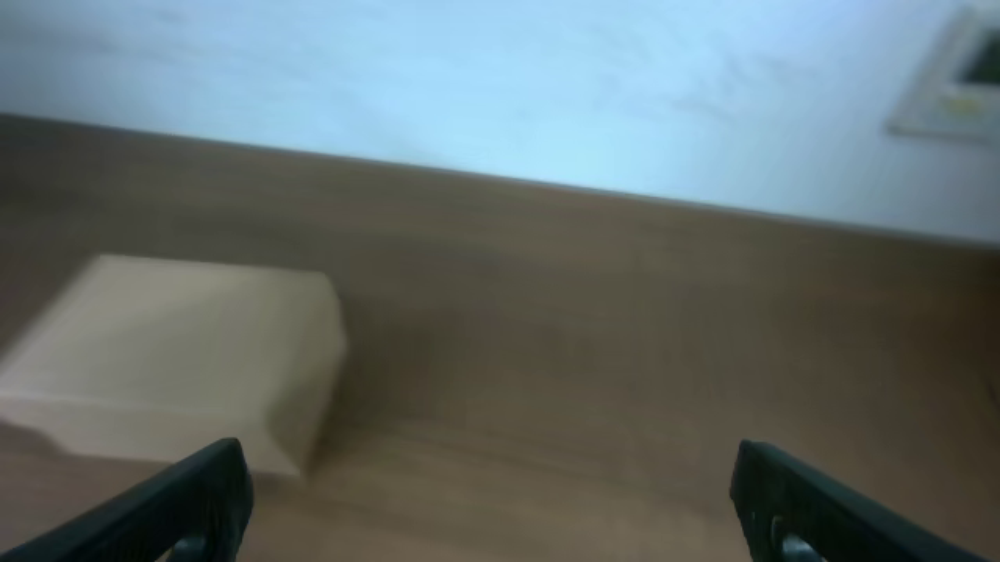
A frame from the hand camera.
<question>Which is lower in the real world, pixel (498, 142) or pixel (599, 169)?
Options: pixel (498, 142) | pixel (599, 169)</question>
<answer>pixel (599, 169)</answer>
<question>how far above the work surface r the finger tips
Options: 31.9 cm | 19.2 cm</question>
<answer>31.9 cm</answer>
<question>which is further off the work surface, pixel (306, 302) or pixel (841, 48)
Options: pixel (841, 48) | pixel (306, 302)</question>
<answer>pixel (841, 48)</answer>
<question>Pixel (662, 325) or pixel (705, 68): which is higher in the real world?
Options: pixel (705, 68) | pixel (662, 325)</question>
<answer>pixel (705, 68)</answer>
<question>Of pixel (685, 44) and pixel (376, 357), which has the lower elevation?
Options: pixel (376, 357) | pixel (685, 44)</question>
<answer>pixel (376, 357)</answer>
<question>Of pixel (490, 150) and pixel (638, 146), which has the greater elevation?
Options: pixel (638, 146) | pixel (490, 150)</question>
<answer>pixel (638, 146)</answer>
